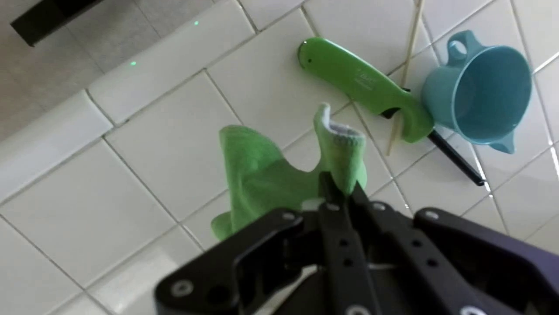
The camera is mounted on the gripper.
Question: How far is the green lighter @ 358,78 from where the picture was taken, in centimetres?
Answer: about 31.8 centimetres

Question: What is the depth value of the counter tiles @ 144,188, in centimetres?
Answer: about 31.0 centimetres

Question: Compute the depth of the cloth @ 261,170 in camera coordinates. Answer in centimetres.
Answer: about 18.6 centimetres

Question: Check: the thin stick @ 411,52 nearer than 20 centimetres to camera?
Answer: nope

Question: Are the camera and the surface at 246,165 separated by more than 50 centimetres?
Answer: nope

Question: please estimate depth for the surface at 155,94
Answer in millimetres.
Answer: about 293 millimetres

